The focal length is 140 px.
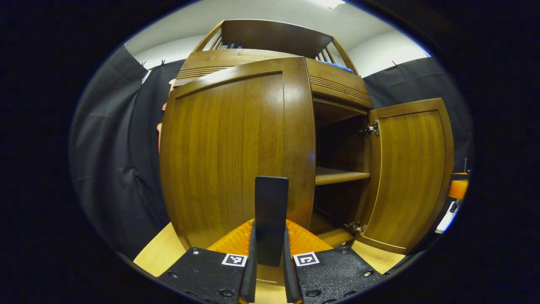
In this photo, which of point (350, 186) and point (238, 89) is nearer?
point (238, 89)

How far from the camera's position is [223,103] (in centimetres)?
18.0

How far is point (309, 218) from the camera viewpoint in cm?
14.5

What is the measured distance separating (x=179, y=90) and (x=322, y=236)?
683 mm

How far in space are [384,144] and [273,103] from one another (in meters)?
0.34

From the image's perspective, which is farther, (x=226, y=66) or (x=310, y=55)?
(x=310, y=55)

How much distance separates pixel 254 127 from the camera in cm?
17.0

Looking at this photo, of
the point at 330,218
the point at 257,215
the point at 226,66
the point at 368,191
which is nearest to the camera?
the point at 257,215

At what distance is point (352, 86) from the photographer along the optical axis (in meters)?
0.30

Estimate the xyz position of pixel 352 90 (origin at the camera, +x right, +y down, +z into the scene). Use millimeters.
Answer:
(240, -207, 296)

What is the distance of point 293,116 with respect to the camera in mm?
159

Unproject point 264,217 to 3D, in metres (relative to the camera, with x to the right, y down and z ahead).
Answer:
(-0.004, 0.069, 0.117)

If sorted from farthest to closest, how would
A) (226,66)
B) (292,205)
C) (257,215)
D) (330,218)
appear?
(330,218)
(226,66)
(292,205)
(257,215)

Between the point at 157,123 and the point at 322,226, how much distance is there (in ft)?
3.87

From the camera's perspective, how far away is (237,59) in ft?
0.80

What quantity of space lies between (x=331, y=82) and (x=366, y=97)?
140mm

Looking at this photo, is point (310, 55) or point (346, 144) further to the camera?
point (310, 55)

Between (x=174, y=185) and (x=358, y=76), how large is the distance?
0.62 metres

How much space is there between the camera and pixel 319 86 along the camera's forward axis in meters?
0.27

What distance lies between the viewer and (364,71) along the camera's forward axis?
34.0cm

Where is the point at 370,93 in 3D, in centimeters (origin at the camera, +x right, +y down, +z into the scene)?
(33.4, -22.9, 30.8)

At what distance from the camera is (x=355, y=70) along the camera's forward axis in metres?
0.33

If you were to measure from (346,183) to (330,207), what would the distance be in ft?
0.60
